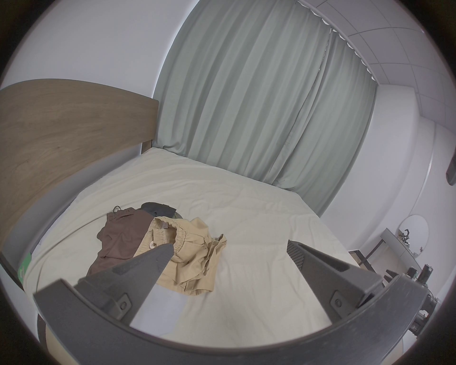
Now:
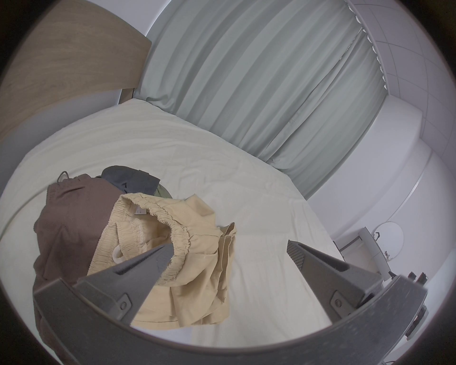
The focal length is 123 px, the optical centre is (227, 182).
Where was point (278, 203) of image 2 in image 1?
[277, 220]
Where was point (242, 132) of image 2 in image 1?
[245, 162]
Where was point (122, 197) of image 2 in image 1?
[155, 218]
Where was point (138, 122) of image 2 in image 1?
[159, 169]
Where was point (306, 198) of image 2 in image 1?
[320, 212]
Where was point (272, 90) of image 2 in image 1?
[262, 121]
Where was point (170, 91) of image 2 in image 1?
[180, 138]
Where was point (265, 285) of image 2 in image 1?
[249, 280]
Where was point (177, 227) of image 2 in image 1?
[180, 229]
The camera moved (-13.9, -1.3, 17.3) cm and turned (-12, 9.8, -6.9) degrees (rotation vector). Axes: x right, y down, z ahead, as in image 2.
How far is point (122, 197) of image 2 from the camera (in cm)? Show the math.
In image 1: (155, 218)
Lens distortion: too large to triangulate
Depth ~ 17.2 cm
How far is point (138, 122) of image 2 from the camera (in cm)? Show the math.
In image 1: (159, 169)
Lens distortion: too large to triangulate
Depth ~ 50.8 cm
